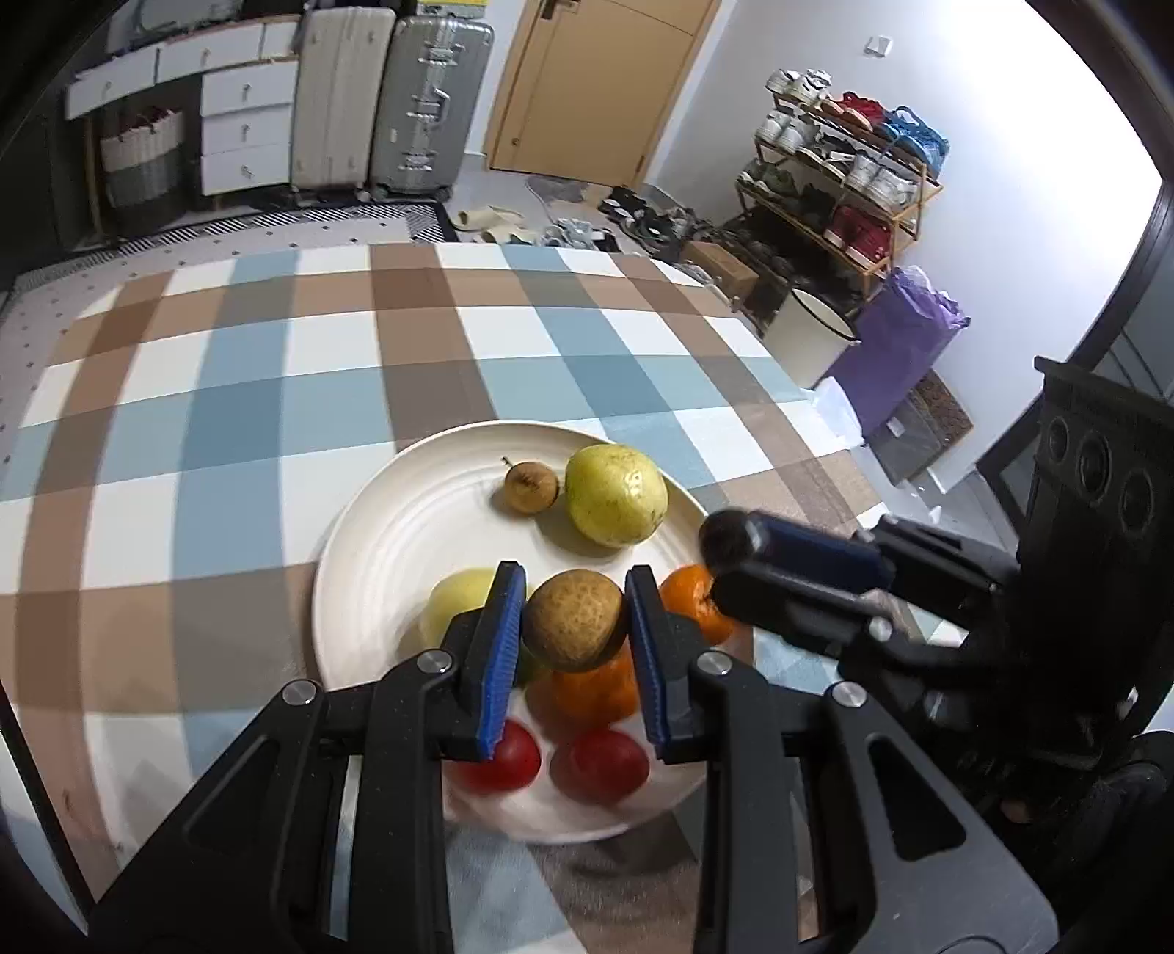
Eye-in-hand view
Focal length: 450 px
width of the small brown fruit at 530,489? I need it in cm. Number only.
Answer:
2.7
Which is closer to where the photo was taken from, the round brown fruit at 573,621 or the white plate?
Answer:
round brown fruit
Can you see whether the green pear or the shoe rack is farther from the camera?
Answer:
shoe rack
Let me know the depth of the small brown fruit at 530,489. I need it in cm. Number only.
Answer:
21.5
